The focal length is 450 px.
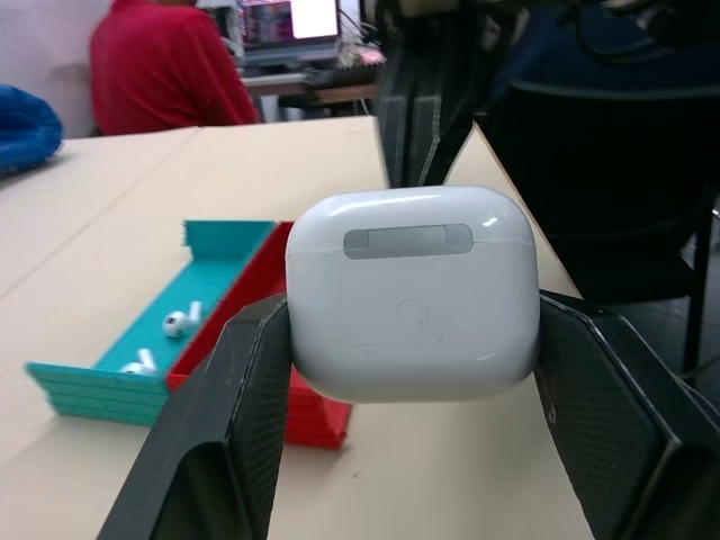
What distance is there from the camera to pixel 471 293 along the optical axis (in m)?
0.087

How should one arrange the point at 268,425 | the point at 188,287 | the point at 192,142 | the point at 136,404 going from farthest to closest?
the point at 192,142 > the point at 188,287 > the point at 136,404 > the point at 268,425

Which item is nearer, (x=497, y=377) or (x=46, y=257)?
(x=497, y=377)

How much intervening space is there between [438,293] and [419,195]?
20 millimetres

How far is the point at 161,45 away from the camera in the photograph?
37.28 inches

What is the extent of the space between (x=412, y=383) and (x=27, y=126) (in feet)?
2.792

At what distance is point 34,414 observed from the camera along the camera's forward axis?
241 mm

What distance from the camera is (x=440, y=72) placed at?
0.419ft

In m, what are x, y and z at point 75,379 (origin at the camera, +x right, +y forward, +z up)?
(-0.141, 0.222, -0.054)

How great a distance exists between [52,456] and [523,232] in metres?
0.244

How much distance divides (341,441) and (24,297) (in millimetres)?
303

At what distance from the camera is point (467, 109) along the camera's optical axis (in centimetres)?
13.4

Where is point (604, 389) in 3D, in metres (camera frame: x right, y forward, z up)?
(0.038, 0.066, -0.018)

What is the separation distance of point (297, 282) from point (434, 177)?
0.062 meters

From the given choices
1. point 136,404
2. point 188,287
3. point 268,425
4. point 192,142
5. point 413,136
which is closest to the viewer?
point 268,425

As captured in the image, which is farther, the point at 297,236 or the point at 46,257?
the point at 46,257

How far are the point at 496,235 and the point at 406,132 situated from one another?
2.02 inches

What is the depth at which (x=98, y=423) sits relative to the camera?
23.1 cm

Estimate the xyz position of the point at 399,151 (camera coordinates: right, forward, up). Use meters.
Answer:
(0.012, 0.127, 0.035)

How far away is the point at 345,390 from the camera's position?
9.1cm

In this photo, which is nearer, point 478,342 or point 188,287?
point 478,342

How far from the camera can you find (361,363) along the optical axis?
8.8 cm

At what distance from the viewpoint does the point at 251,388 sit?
6.6cm
